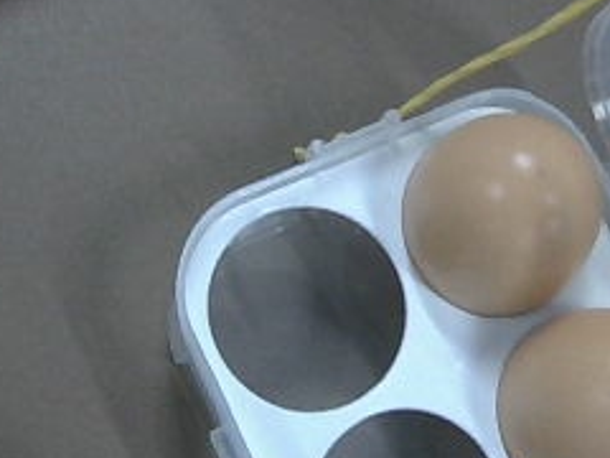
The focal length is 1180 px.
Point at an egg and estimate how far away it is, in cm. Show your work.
Location: (504, 199)
Endpoints: (402, 215), (601, 215)
Apparent span = 601 - 402 = 199 px
True span ≈ 4.2 cm
Depth = focal length × true span / apparent span = 1180 × 4.2 / 199 = 24.9 cm
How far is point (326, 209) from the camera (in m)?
0.25
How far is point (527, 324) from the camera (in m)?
0.26
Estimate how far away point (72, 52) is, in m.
0.28
